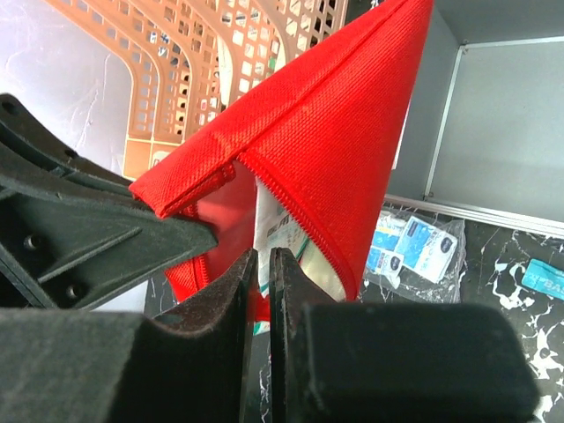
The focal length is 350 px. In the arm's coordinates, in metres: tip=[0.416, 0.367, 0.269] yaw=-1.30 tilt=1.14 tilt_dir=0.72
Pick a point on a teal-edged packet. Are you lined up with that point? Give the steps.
Teal-edged packet: at (541, 278)
Spot straight below the gripper: (440, 246)
Error right in the picture ≈ 0.077 m
Error up in the picture ≈ -0.025 m
Picture right, in the arm's axes = (cos(yaw), sin(yaw)) = (cos(-1.30), sin(-1.30)) = (0.267, -0.964)
Picture up, in the arm's axes = (-sin(yaw), cos(yaw)) = (0.964, 0.267)
Move = error right · picture right + error up · picture up = 0.077 · (0.267, -0.964) + (-0.025) · (0.964, 0.267) = (-0.004, -0.081) m
Goal = tip + move = (0.416, 0.367) + (-0.004, -0.081) = (0.412, 0.286) m
Length of the move = √((-0.004)² + (-0.081)²) = 0.081 m
Lined up (within 0.02 m)? 0.081 ≥ 0.02, so no
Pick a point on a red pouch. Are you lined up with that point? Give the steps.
Red pouch: at (315, 131)
Spot straight below the gripper: (440, 246)
Error right in the picture ≈ 0.026 m (as if seen from straight overhead; perspective puts the point's pixel left of the landing spot)
Error up in the picture ≈ 0.049 m
Picture right, in the arm's axes = (cos(yaw), sin(yaw)) = (cos(-1.30), sin(-1.30)) = (0.267, -0.964)
Picture up, in the arm's axes = (-sin(yaw), cos(yaw)) = (0.964, 0.267)
Move = error right · picture right + error up · picture up = 0.026 · (0.267, -0.964) + 0.049 · (0.964, 0.267) = (0.054, -0.012) m
Goal = tip + move = (0.416, 0.367) + (0.054, -0.012) = (0.470, 0.355) m
Length of the move = √(0.054² + (-0.012)²) = 0.055 m
Lined up (within 0.02 m)? 0.055 ≥ 0.02, so no
